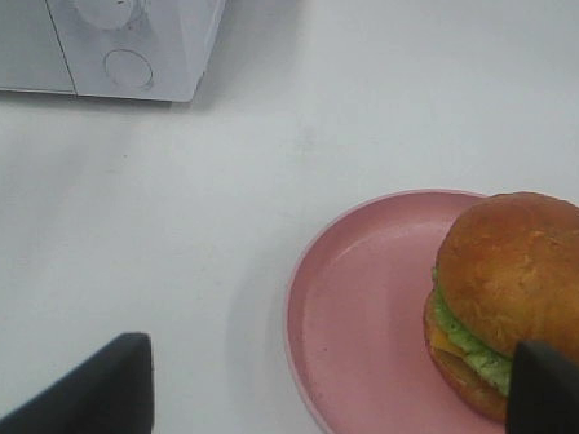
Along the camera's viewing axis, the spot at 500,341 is 0.315 m out.
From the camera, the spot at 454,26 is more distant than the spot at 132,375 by 0.507 m.
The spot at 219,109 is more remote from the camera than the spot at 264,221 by 0.080 m.
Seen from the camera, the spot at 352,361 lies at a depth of 0.381 m.
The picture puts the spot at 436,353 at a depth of 0.359 m.
